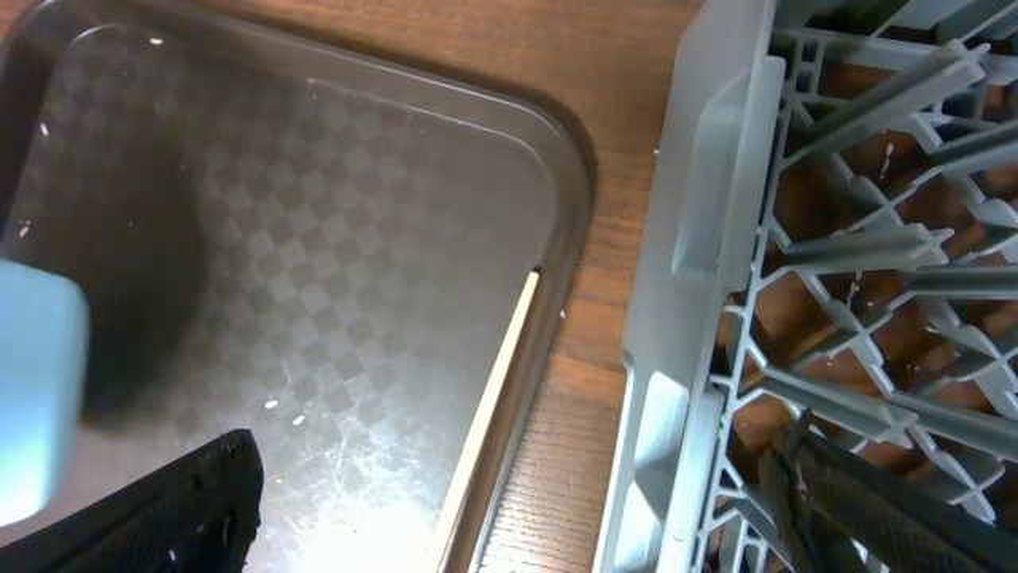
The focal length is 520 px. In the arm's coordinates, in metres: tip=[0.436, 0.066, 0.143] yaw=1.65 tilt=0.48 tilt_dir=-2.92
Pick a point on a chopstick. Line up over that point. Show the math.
Chopstick: pixel (450, 511)
Spot straight below the gripper: (528, 375)
Gap right in the image: about -0.037 m
Gap up in the image: about -0.065 m
Image right, in the arm's axes = (cos(yaw), sin(yaw)) = (cos(1.65), sin(1.65)) = (-0.079, 0.997)
Image up, in the arm's axes = (-sin(yaw), cos(yaw)) = (-0.997, -0.079)
Move = gap right * image right + gap up * image up = -0.037 * (-0.079, 0.997) + (-0.065) * (-0.997, -0.079) = (0.068, -0.032) m
Target = tip + move = (0.436, 0.066) + (0.068, -0.032) = (0.504, 0.034) m
Length of the move = sqrt(0.068^2 + (-0.032)^2) = 0.075 m
Lined up before the move (within 0.02 m)? 0.075 >= 0.02, so no
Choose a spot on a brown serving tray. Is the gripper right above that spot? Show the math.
Brown serving tray: pixel (298, 204)
Spot straight below the gripper: (528, 375)
Gap right in the image: about -0.113 m
Gap up in the image: about 0.081 m
Image right, in the arm's axes = (cos(yaw), sin(yaw)) = (cos(1.65), sin(1.65)) = (-0.079, 0.997)
Image up, in the arm's axes = (-sin(yaw), cos(yaw)) = (-0.997, -0.079)
Move = gap right * image right + gap up * image up = -0.113 * (-0.079, 0.997) + 0.081 * (-0.997, -0.079) = (-0.072, -0.119) m
Target = tip + move = (0.436, 0.066) + (-0.072, -0.119) = (0.364, -0.053) m
Length of the move = sqrt((-0.072)^2 + (-0.119)^2) = 0.139 m
Lined up (within 0.02 m)? 0.139 >= 0.02, so no
